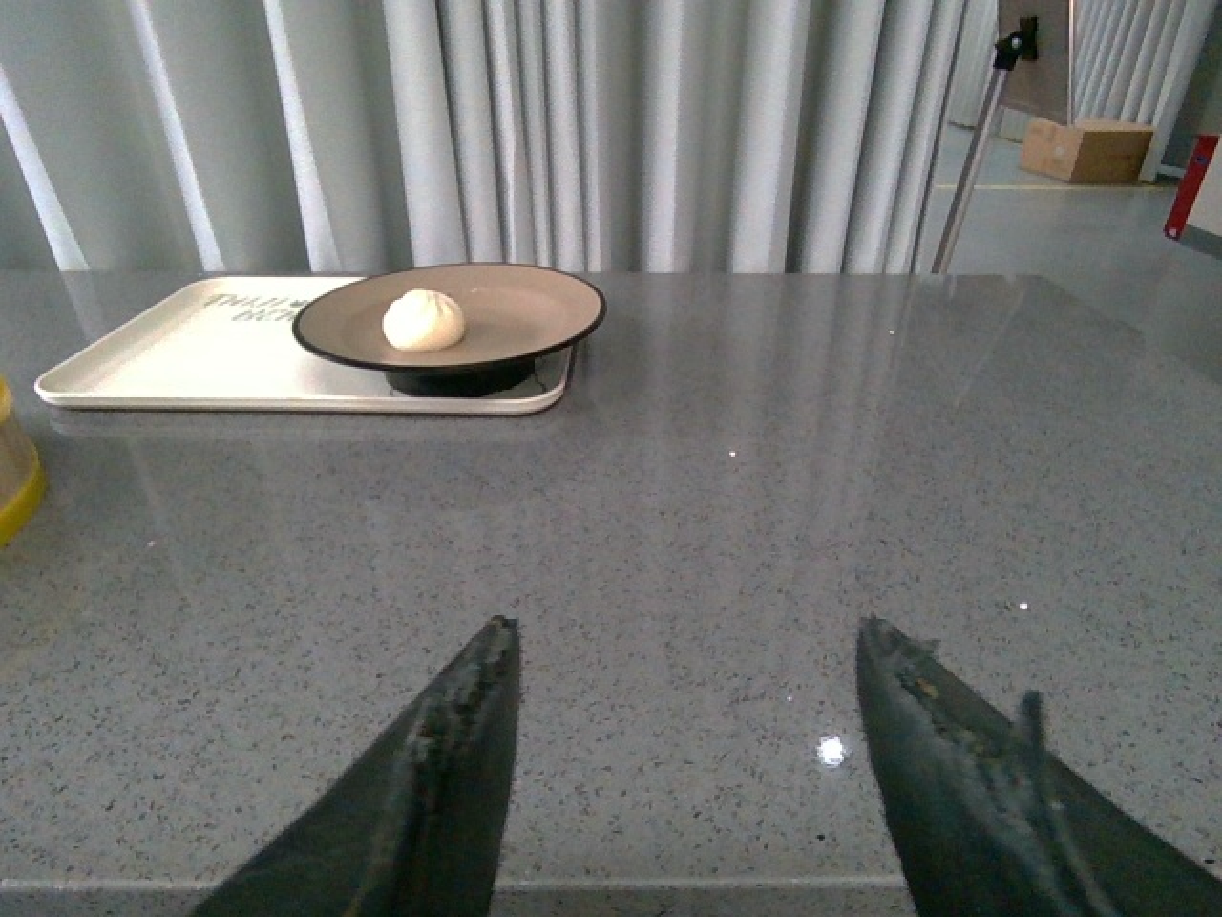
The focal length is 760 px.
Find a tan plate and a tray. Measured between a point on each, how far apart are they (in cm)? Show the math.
Tan plate: at (524, 310), depth ≈ 61.8 cm
Tray: at (214, 348), depth ≈ 61.7 cm
Difference across the image ≈ 25.5 cm
Depth difference = 61.8 − 61.7 = 0.1 cm
Straight-line distance = √(difference across the image² + depth difference²) = √(25.5² + 0.1²) = 25.5 cm
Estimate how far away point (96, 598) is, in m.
0.352
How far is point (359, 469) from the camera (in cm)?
45.6
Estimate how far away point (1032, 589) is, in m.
0.361
